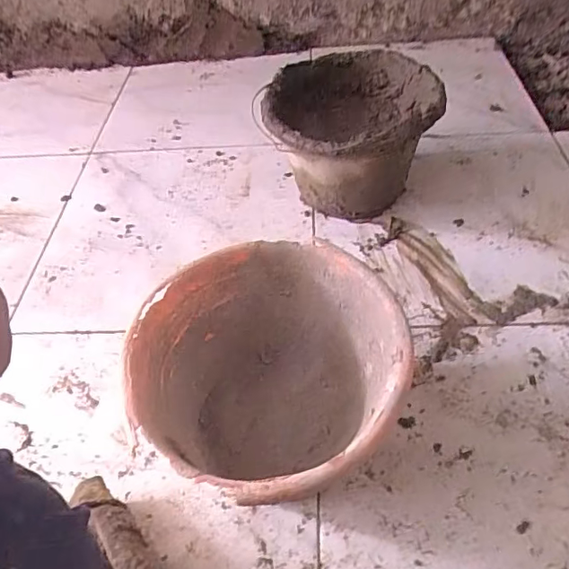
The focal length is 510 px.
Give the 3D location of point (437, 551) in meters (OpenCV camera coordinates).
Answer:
(0.136, 0.238, 0.452)

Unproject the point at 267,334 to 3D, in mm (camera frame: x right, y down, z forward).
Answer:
(-18, 54, 546)

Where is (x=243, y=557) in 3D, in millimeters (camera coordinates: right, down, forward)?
(-37, 247, 459)

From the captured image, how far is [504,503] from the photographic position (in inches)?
18.71

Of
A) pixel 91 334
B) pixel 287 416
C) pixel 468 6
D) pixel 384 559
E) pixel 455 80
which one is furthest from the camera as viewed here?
pixel 468 6

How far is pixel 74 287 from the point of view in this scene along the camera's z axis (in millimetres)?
700

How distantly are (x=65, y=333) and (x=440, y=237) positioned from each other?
0.51m

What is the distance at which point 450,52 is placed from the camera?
109.5 centimetres

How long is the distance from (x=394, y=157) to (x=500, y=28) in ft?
2.36

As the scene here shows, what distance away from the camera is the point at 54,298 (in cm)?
69.1

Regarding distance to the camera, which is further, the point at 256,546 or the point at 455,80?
the point at 455,80

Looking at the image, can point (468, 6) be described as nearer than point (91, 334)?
No

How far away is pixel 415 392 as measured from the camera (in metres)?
0.55

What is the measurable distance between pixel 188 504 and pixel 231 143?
618 millimetres

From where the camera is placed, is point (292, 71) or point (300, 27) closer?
point (292, 71)

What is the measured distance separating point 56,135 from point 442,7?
2.736ft

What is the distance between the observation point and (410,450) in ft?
1.69

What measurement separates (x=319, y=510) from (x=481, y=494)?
0.15m

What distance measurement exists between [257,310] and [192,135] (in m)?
0.51

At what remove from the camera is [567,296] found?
0.63m

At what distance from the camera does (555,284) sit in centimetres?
64.1

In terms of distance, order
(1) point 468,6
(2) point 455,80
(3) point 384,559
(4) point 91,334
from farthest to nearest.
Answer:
(1) point 468,6 → (2) point 455,80 → (4) point 91,334 → (3) point 384,559

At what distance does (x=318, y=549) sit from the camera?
0.46 m
